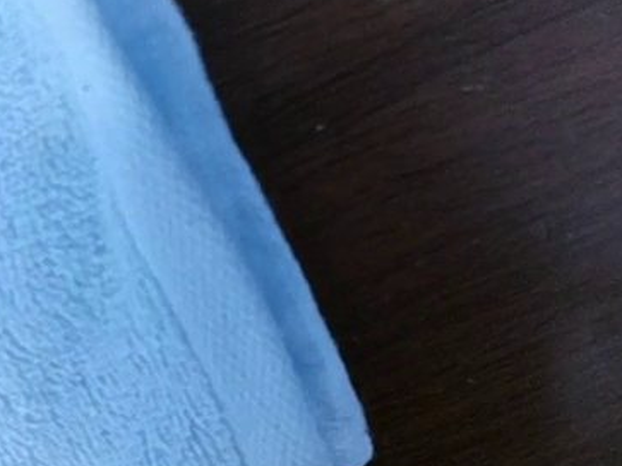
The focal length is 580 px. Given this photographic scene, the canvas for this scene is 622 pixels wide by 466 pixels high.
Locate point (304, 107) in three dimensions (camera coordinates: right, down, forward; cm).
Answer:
(-0.1, -1.8, 8.0)

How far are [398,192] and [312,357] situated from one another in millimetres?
27

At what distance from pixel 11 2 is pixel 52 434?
0.069 m

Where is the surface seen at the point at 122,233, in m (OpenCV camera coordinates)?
(-0.027, 0.000, 0.079)

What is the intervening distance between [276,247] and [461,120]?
31 millimetres

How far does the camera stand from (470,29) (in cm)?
7.5

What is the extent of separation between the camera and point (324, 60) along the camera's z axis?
0.258 ft

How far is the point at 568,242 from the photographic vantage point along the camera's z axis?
79 millimetres

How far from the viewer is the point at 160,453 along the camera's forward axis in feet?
0.278

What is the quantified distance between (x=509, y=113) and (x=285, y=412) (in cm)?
5.3

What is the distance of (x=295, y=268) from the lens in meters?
0.083

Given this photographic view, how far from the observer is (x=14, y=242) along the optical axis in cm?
8.1

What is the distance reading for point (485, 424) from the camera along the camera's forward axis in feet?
0.279

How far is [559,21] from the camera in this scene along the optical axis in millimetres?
74

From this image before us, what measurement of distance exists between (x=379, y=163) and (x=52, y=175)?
0.155 ft

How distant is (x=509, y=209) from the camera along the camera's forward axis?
79mm

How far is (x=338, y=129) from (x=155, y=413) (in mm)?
50

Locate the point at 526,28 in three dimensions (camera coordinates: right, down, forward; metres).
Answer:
(0.030, -0.029, 0.074)
